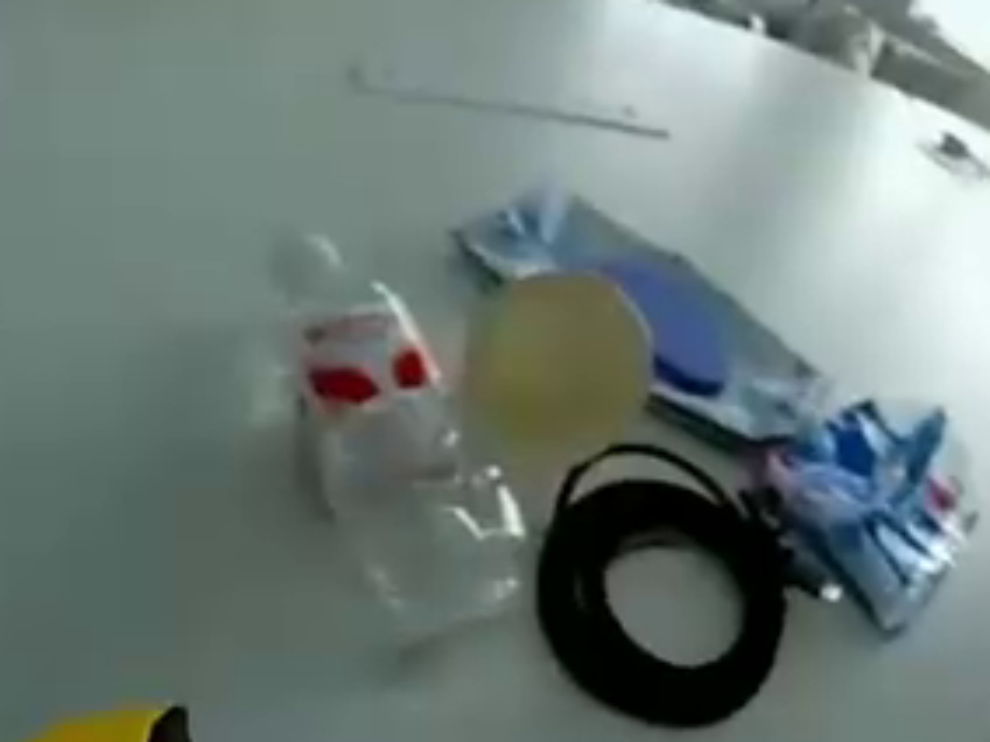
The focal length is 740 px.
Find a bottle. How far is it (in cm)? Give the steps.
Location: (428, 516)
Endpoints: (312, 468), (446, 392)
Apparent size = √((446 − 312)² + (468 − 392)²) = 154 px
Physical size ≈ 5.4 cm
Distance = focal length × physical size ÷ apparent size = 740 × 5.4 ÷ 154 = 25.9 cm
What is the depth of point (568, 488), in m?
0.31
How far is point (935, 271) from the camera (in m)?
0.69
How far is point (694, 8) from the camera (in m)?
2.09
